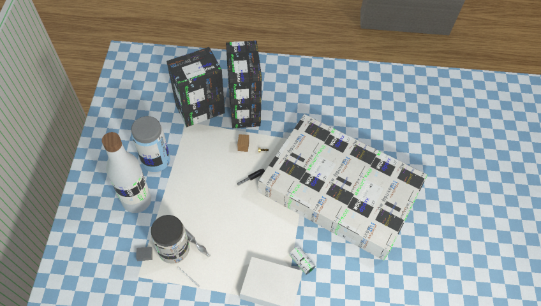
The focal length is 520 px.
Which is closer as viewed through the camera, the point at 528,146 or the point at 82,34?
the point at 528,146

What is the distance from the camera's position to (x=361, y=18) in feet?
7.408

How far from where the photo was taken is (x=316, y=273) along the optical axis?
1.008 metres

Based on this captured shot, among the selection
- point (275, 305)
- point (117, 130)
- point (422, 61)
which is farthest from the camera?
point (422, 61)

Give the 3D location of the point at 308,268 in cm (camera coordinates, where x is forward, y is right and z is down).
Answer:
(98.7, 7.2, 21.8)

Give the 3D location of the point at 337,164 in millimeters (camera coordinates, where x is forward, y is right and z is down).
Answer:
(1075, 137, 23)

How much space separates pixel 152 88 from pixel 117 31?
1111 millimetres

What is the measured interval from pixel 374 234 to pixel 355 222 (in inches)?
1.67

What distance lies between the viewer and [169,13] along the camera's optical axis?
227.2 centimetres

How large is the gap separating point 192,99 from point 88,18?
1380mm

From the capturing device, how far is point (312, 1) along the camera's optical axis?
7.671 feet

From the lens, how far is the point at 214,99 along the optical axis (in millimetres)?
1135

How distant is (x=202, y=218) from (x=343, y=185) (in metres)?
0.293

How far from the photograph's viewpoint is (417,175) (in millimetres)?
1067

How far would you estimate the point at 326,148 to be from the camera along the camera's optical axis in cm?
109.4

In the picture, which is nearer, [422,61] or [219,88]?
[219,88]

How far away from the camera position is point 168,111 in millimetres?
1195
